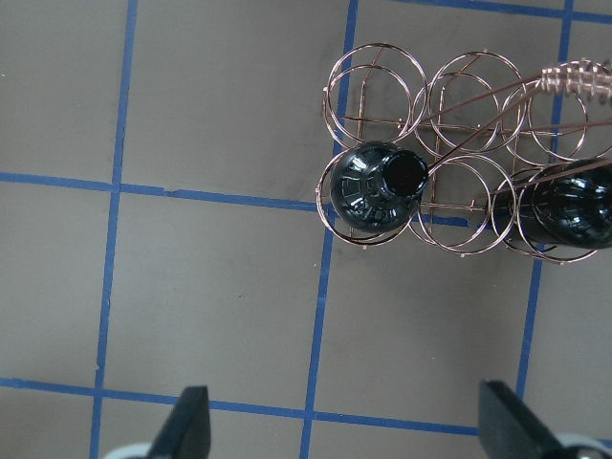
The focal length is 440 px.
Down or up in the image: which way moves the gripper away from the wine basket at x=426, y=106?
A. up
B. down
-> B. down
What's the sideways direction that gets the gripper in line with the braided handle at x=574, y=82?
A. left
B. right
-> B. right
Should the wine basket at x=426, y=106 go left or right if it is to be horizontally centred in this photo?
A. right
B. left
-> B. left
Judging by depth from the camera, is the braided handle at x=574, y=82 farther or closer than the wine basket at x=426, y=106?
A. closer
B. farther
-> A. closer
